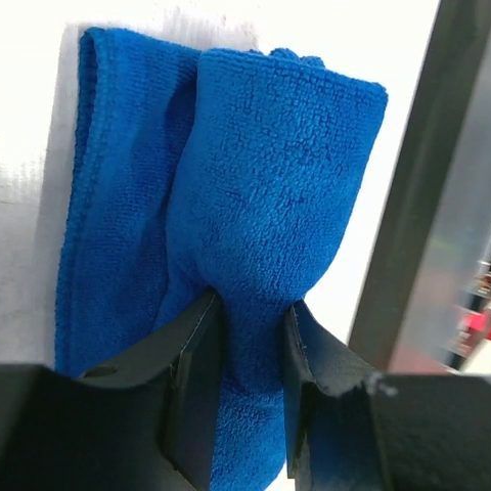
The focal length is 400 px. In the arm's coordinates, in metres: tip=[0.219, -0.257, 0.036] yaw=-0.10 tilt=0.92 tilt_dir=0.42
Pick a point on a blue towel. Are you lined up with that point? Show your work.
Blue towel: at (267, 184)
Where the gripper would land if lowered vertically: (199, 269)
Gap right in the image ≈ -0.009 m, after correcting for the viewing angle (in raw pixels, the point is right of the landing spot)
Gap up in the image ≈ 0.048 m
Image right, in the arm's axes = (cos(yaw), sin(yaw)) = (cos(-0.10), sin(-0.10)) = (0.995, -0.100)
Image up, in the arm's axes = (-sin(yaw), cos(yaw)) = (0.100, 0.995)
Move = gap right · image right + gap up · image up = -0.009 · (0.995, -0.100) + 0.048 · (0.100, 0.995) = (-0.004, 0.049) m
New position = tip + move = (0.219, -0.257) + (-0.004, 0.049) = (0.215, -0.208) m
Length of the move = √((-0.004)² + 0.049²) = 0.049 m
Lined up (within 0.02 m)? 0.049 ≥ 0.02, so no
